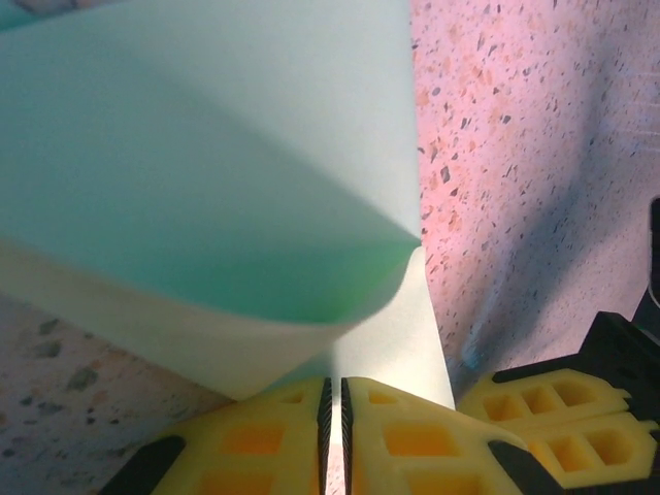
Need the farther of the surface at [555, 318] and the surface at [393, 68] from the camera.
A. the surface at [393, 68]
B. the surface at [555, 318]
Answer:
B
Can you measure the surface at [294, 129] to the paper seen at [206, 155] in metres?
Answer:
0.015 metres.
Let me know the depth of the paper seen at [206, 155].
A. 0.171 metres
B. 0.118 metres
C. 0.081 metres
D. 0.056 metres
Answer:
D
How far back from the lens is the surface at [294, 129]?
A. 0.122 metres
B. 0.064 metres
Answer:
B
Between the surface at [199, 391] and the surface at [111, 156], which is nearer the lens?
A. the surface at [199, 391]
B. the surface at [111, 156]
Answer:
B
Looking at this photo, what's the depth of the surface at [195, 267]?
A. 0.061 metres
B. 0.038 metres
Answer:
A
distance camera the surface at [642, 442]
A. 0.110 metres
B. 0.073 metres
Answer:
A
